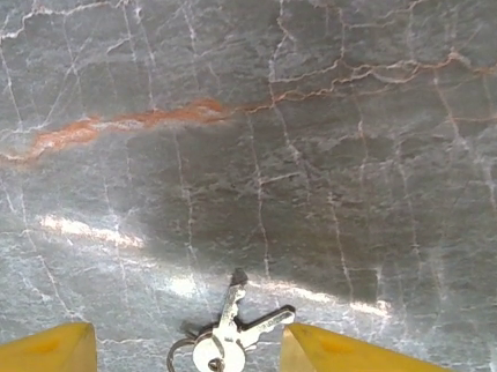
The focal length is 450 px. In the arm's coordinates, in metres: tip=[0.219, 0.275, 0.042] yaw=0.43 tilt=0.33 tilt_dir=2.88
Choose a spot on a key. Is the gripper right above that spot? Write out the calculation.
Key: pixel (225, 337)
Spot straight below the gripper: (215, 283)
Error right in the image: about 0.003 m
Error up in the image: about -0.016 m
Image right, in the arm's axes = (cos(yaw), sin(yaw)) = (cos(0.43), sin(0.43)) = (0.909, 0.417)
Image up, in the arm's axes = (-sin(yaw), cos(yaw)) = (-0.417, 0.909)
Move = error right * image right + error up * image up = 0.003 * (0.909, 0.417) + (-0.016) * (-0.417, 0.909) = (0.009, -0.013) m
Target = tip + move = (0.219, 0.275) + (0.009, -0.013) = (0.228, 0.262) m
Length of the move = sqrt(0.009^2 + (-0.013)^2) = 0.016 m
Lined up (within 0.02 m)? 0.016 < 0.02, so yes
